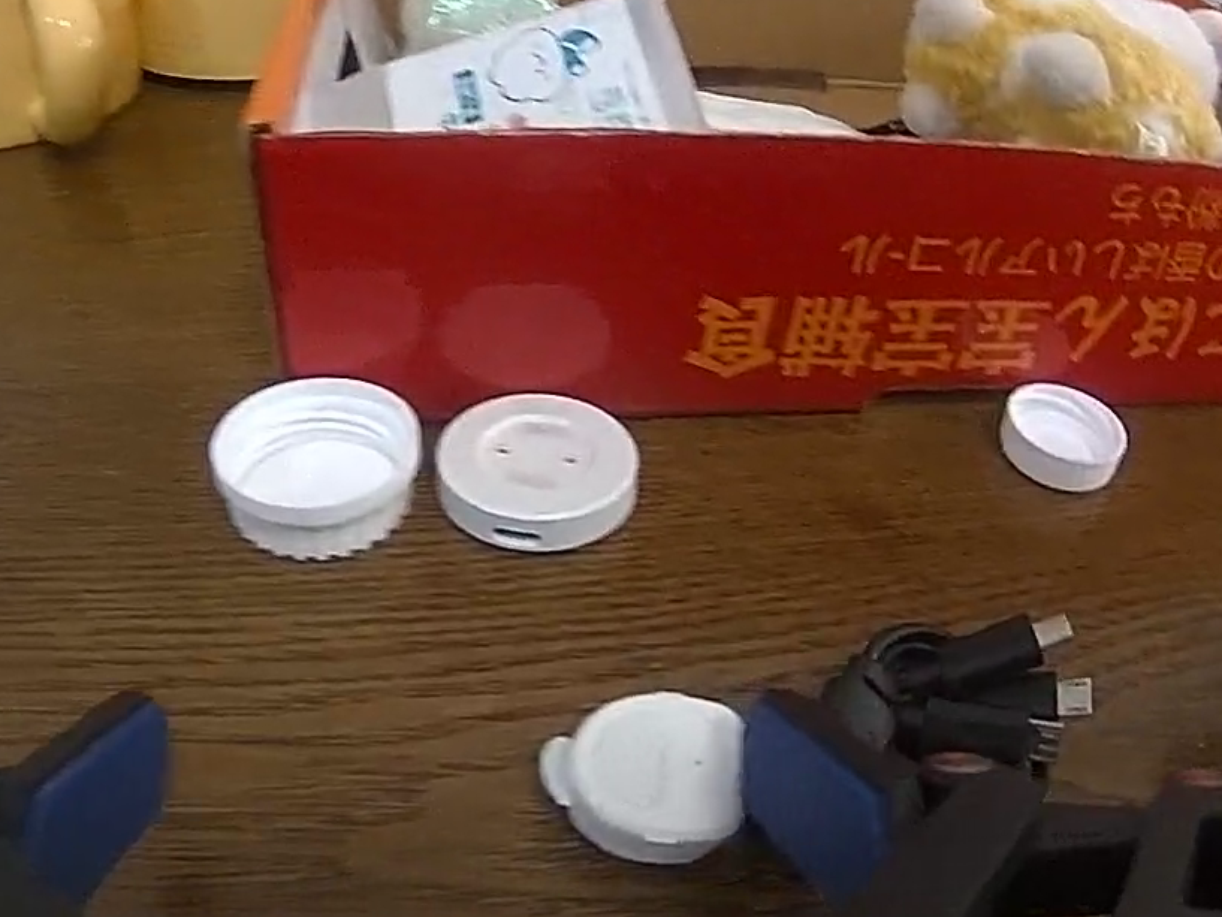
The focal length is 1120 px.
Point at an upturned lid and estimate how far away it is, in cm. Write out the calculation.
Position in the image: (313, 467)
Opposite edges: (212, 481), (423, 455)
Size in the image = sqrt((423 - 212)**2 + (481 - 455)**2) = 213 px
Actual size ~ 4.1 cm
Distance = focal length * actual size / size in the image = 1120 * 4.1 / 213 = 21.6 cm
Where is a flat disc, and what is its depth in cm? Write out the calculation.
Position in the image: (537, 474)
Opposite edges: (436, 474), (639, 474)
Size in the image = 639 - 436 = 203 px
Actual size ~ 4.0 cm
Distance = focal length * actual size / size in the image = 1120 * 4.0 / 203 = 22.1 cm
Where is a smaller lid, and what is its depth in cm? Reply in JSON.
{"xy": [1065, 440], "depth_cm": 22.4}
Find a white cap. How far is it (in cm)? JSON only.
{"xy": [654, 777], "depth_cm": 15.9}
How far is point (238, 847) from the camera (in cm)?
16.4
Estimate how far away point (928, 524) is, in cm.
21.8
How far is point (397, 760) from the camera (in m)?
0.178
